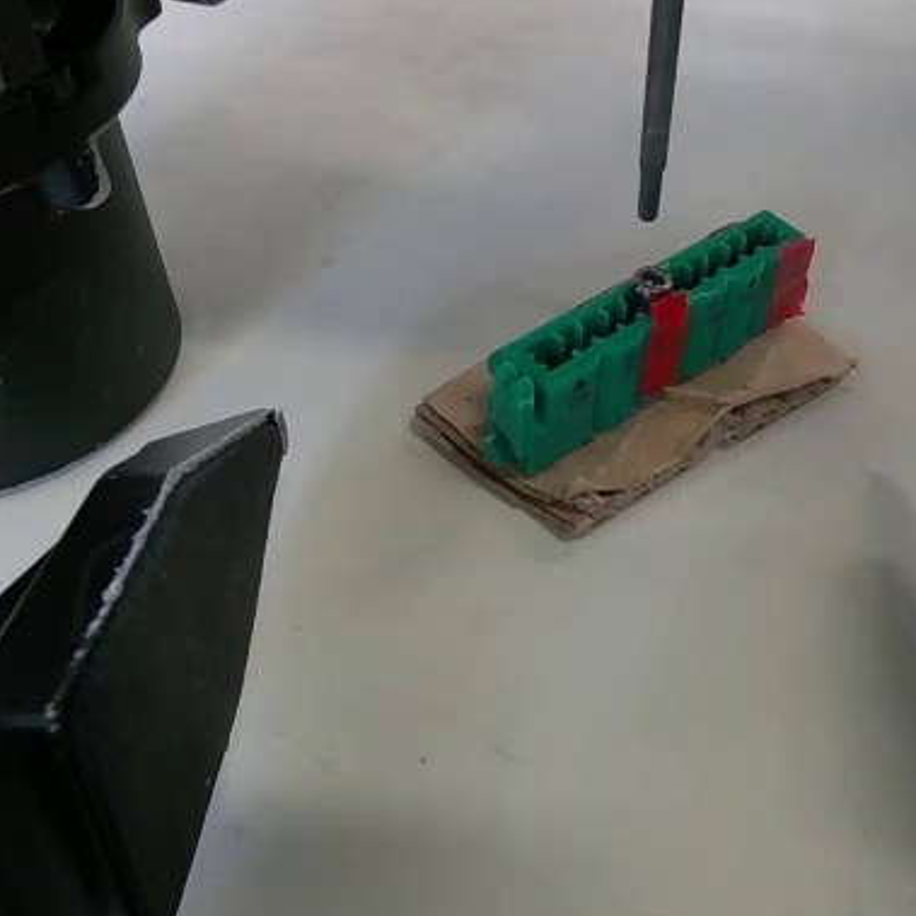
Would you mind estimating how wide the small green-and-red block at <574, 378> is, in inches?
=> 0.6 inches.
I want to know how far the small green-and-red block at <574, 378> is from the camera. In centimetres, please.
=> 10.6 centimetres.
